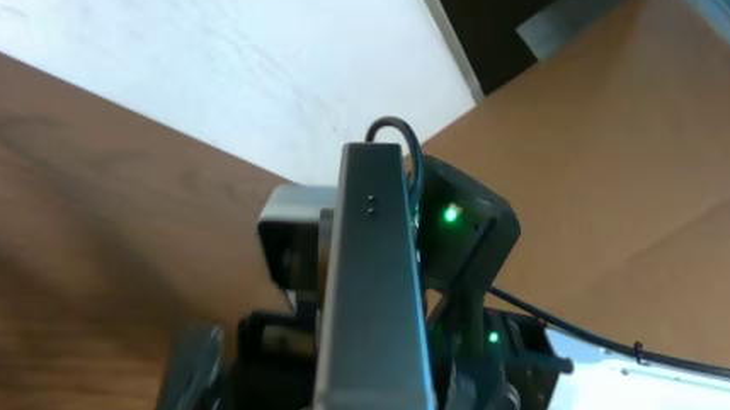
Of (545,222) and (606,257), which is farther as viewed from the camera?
(545,222)

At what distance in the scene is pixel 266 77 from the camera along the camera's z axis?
75.5cm

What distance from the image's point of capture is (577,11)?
41.34 inches

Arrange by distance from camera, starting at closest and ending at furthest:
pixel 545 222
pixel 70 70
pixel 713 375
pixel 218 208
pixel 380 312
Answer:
pixel 380 312 < pixel 713 375 < pixel 70 70 < pixel 218 208 < pixel 545 222

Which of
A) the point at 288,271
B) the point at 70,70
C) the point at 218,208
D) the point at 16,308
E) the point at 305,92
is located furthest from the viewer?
the point at 305,92

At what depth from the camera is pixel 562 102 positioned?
1.042 m

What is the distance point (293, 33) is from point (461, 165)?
495mm

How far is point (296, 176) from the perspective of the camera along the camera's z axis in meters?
1.021

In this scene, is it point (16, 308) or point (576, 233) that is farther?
point (576, 233)

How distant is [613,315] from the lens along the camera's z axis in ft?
2.937

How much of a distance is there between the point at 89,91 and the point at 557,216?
2.479ft

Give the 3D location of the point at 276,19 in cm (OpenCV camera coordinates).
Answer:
(-10.6, -22.1, 68.1)

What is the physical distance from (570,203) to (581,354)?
704 millimetres

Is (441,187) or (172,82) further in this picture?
(172,82)

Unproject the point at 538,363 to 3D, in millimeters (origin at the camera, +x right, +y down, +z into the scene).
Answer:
(98, 89, 304)

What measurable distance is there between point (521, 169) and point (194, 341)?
89.6 centimetres

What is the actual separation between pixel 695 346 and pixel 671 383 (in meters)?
0.634

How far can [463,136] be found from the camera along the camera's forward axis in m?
1.117

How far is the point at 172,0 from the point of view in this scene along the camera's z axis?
58.0 centimetres

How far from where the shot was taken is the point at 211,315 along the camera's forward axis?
563 millimetres

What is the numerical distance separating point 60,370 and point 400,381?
37.4 cm

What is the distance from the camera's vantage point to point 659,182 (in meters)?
0.927

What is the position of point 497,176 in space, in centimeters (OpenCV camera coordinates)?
(25.3, -5.4, 105.6)
